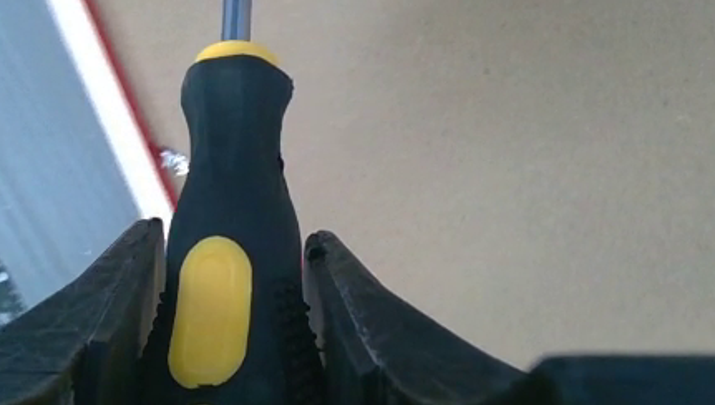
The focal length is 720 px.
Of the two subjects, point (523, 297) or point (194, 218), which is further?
point (523, 297)

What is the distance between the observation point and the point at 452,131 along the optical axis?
0.311 meters

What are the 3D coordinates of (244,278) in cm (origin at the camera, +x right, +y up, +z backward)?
(-1.7, -1.1, -10.9)

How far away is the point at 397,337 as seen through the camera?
8.9 centimetres

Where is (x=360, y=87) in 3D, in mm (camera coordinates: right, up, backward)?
(1, 50, -310)

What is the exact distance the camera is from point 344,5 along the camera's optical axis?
298 mm

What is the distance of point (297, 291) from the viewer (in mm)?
115

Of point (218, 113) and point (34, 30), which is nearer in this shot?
point (218, 113)

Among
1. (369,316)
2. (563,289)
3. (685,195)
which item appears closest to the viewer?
(369,316)

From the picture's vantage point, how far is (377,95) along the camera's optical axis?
310mm

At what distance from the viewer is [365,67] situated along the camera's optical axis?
0.307 m

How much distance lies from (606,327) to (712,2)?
0.461 ft

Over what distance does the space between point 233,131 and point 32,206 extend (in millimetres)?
293

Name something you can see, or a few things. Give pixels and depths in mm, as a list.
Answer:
- screwdriver (219, 312): 105 mm

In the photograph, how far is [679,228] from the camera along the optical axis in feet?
1.025

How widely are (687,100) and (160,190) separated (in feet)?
0.743

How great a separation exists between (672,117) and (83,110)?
0.864 feet

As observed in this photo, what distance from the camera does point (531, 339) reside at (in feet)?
1.123
